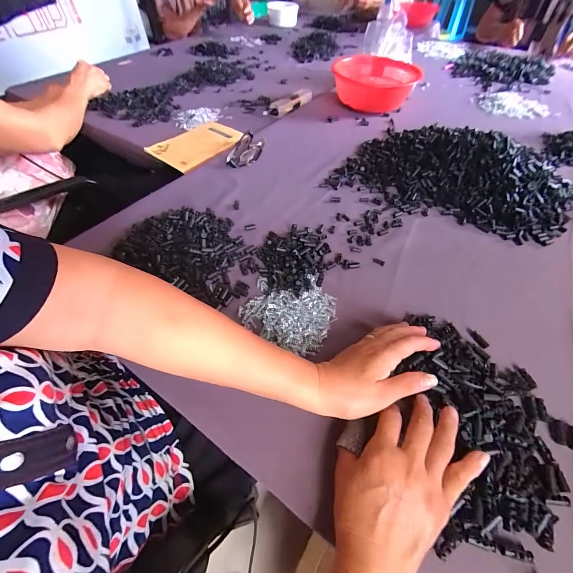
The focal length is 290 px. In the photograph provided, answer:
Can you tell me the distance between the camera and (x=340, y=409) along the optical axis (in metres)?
0.275

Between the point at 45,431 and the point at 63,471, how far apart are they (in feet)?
0.118

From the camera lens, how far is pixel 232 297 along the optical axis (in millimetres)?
404

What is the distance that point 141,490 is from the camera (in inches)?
12.05

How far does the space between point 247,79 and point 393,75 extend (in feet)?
1.612

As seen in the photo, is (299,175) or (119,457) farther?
(299,175)

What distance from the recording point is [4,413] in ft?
0.595

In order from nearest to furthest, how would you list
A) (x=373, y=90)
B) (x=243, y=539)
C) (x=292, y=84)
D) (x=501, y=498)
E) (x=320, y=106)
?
(x=501, y=498) < (x=243, y=539) < (x=373, y=90) < (x=320, y=106) < (x=292, y=84)

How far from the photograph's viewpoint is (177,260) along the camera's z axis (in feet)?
1.426

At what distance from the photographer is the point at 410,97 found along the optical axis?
3.010ft

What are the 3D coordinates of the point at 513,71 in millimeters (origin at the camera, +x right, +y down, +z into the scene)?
(821, -777, 1035)

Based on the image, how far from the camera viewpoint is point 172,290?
269 millimetres

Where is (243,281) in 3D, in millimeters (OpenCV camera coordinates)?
(-65, -8, 429)

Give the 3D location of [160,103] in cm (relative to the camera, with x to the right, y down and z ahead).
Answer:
(-38.0, -55.5, 86.6)

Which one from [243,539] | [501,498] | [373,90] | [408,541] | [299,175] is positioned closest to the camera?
[408,541]

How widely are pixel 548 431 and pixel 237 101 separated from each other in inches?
41.07

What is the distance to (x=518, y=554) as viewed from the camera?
0.822ft

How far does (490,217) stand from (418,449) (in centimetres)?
45.7

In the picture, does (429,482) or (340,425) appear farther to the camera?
(340,425)

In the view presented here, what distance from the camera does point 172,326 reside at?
251 mm

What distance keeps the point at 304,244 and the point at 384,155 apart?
1.100 feet

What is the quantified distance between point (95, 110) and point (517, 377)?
1.159m
